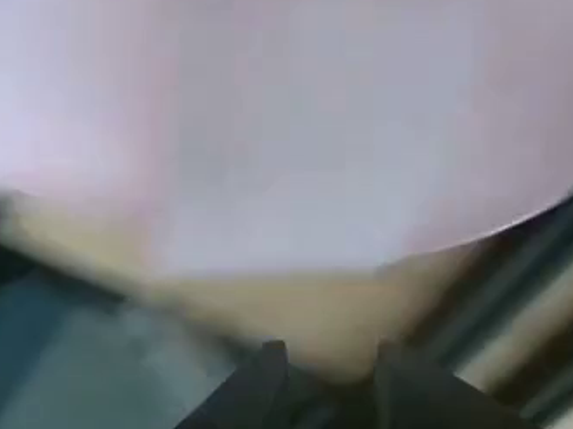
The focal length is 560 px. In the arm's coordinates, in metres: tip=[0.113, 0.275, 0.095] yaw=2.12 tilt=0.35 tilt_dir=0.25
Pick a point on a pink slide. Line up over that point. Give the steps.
Pink slide: pixel (365, 125)
Spot straight below the gripper: (347, 183)
Error right in the image: about 0.003 m
Error up in the image: about 0.017 m
Image right, in the arm's axes = (cos(yaw), sin(yaw)) = (cos(2.12), sin(2.12)) = (-0.522, 0.853)
Image up, in the arm's axes = (-sin(yaw), cos(yaw)) = (-0.853, -0.522)
Move = error right * image right + error up * image up = 0.003 * (-0.522, 0.853) + 0.017 * (-0.853, -0.522) = (-0.016, -0.006) m
Goal = tip + move = (0.113, 0.275) + (-0.016, -0.006) = (0.097, 0.269) m
Length of the move = sqrt((-0.016)^2 + (-0.006)^2) = 0.017 m
Lined up before moving (within 0.02 m)? 0.017 < 0.02, so yes
